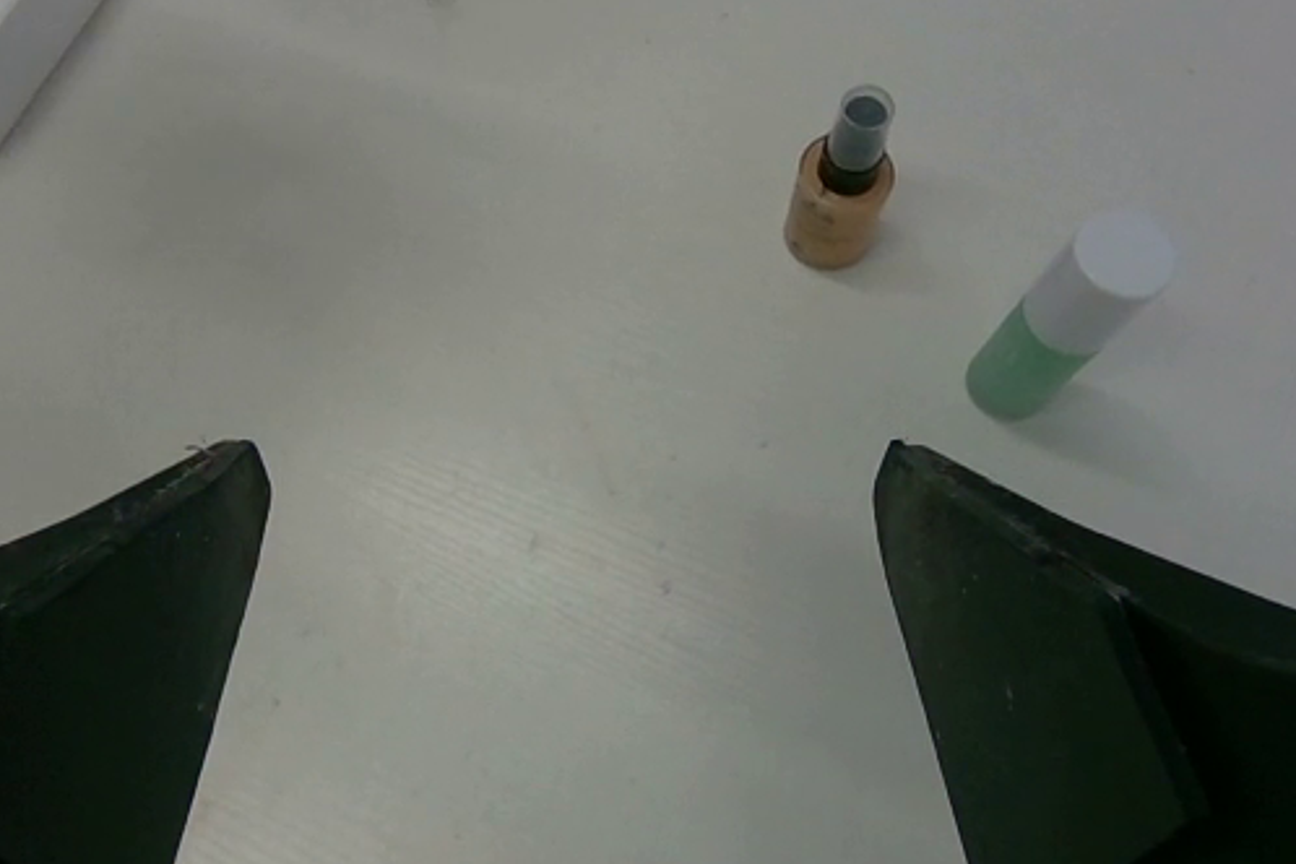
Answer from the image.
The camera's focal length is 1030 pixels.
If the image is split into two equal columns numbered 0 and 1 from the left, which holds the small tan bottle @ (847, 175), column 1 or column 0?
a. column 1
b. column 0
a
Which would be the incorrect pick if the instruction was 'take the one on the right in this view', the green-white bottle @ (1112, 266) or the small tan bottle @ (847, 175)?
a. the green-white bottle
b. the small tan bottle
b
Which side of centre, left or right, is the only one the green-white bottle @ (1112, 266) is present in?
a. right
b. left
a
